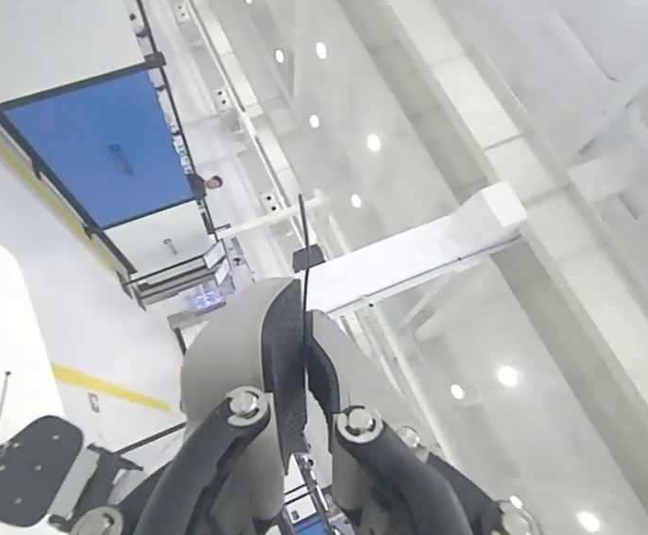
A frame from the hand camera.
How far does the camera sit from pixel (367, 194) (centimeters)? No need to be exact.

about 540 centimeters

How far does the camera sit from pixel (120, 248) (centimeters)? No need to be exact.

about 345 centimeters

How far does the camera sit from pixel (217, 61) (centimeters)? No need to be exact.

about 587 centimeters

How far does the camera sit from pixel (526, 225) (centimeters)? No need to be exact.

about 314 centimeters

